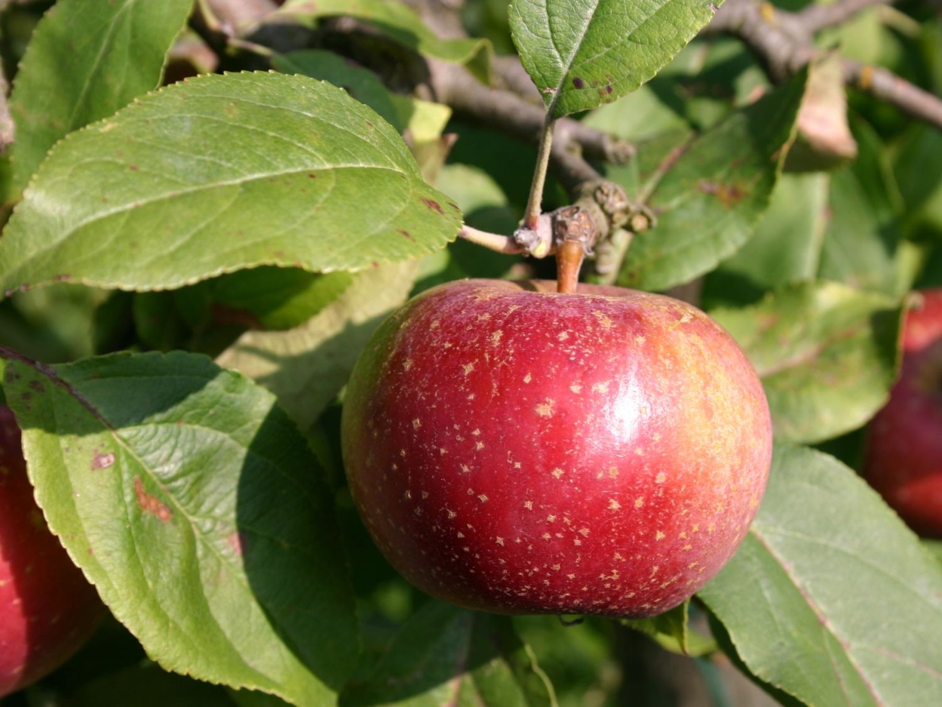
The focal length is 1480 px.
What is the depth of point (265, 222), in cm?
22.0
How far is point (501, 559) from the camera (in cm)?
24.1
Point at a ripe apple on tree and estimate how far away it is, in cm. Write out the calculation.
Pixel: (557, 446)
Opposite edges: (342, 427), (768, 465)
Span in pixels = √((768 − 342)² + (465 − 427)²) = 428 px
Physical span ≈ 6.9 cm
Depth = focal length × physical span / span in pixels = 1480 × 6.9 / 428 = 23.9 cm
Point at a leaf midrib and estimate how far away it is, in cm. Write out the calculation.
Pixel: (171, 499)
Opposite edges: (24, 360), (323, 685)
Span in pixels = √((323 − 24)² + (685 − 360)²) = 442 px
Physical span ≈ 7.8 cm
Depth = focal length × physical span / span in pixels = 1480 × 7.8 / 442 = 26.1 cm
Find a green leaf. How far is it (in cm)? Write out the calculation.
Pixel: (714, 191)
Opposite edges: (638, 286), (806, 75)
Span in pixels = √((806 − 638)² + (286 − 75)²) = 270 px
Physical span ≈ 5.8 cm
Depth = focal length × physical span / span in pixels = 1480 × 5.8 / 270 = 31.8 cm
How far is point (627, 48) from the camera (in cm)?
24.4
